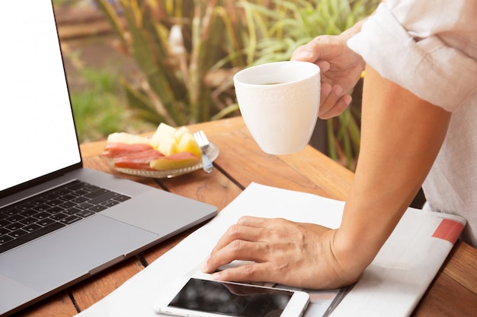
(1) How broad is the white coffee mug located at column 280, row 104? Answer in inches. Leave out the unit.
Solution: 3.7
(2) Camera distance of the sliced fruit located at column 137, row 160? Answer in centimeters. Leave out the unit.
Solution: 130.3
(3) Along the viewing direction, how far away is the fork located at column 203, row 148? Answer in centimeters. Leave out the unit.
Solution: 137.7
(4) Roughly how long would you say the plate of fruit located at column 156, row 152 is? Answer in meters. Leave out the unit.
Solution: 0.180
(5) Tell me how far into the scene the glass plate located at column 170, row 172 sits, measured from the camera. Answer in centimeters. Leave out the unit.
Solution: 129.4
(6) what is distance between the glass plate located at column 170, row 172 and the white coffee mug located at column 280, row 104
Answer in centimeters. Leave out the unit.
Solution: 35.5
